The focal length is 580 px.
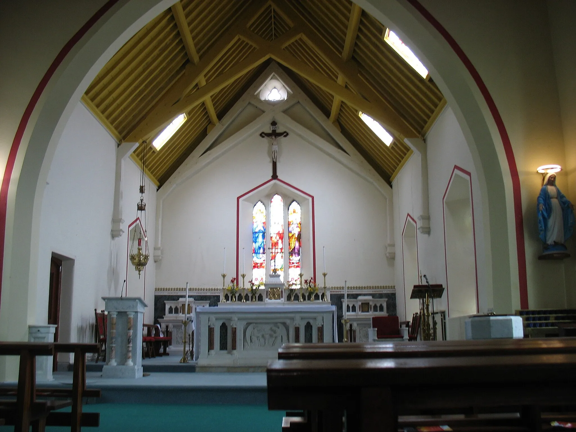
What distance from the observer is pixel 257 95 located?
39.3ft

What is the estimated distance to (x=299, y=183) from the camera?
11.8 m

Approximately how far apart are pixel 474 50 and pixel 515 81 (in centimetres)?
53

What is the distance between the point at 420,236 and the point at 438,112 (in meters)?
2.28

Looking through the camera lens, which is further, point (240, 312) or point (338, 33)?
point (338, 33)

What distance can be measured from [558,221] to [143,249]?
25.0 ft

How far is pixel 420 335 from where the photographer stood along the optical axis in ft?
28.7

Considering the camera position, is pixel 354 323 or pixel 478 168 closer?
pixel 478 168

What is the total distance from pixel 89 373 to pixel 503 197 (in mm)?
5175

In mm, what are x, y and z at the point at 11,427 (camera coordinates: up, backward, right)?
(-1463, -3980, -1914)

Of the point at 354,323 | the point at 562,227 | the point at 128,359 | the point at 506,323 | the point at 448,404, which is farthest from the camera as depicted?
the point at 354,323

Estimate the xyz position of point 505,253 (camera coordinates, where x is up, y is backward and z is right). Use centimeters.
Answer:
(-36, -550, 208)

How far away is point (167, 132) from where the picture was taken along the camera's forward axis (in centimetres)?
1036

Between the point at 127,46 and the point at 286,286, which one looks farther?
the point at 286,286

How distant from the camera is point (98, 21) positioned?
6.18 metres

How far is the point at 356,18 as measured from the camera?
7.88 meters

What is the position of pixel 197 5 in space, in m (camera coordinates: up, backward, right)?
(3.06, -8.37, -1.31)

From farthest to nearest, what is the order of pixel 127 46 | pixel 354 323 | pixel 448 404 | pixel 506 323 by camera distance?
1. pixel 354 323
2. pixel 127 46
3. pixel 506 323
4. pixel 448 404

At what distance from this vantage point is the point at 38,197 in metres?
6.18

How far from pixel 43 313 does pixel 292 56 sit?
545 centimetres

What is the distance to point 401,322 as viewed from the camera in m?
10.0

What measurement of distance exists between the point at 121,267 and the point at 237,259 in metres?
2.59

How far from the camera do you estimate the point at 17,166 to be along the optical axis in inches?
239
